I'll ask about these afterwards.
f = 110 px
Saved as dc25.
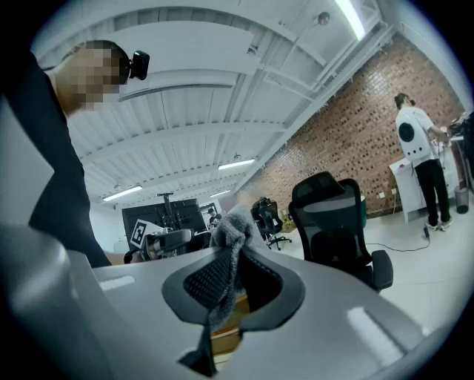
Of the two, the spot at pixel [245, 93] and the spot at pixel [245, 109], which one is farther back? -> The farther one is the spot at pixel [245, 109].
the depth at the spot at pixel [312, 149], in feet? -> Looks like 7.5 ft.
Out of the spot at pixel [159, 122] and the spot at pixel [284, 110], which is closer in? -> The closer one is the spot at pixel [159, 122].
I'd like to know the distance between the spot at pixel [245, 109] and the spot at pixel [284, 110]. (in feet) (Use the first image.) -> That's roughly 3.5 ft.
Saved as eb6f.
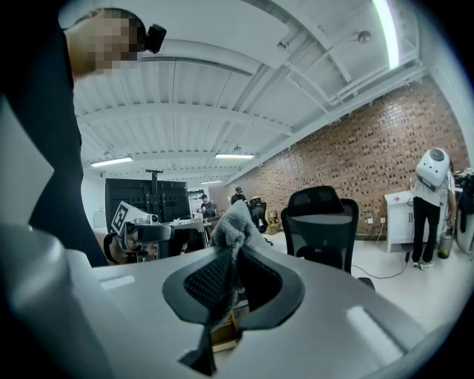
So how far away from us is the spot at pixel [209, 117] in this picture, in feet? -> Estimated at 5.9 ft.
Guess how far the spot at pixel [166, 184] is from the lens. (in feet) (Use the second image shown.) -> Somewhere near 5.0 ft.
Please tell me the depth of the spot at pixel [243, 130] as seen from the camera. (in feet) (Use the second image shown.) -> Estimated at 8.5 ft.
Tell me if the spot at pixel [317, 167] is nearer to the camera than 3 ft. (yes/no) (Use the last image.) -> no
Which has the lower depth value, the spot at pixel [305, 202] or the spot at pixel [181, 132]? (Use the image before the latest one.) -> The nearer one is the spot at pixel [305, 202].
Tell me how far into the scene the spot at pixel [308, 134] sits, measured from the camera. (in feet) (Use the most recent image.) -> Somewhere near 7.6 ft.
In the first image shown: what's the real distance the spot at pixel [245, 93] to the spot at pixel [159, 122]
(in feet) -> About 5.0 ft.
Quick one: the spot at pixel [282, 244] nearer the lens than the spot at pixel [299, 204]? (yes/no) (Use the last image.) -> no
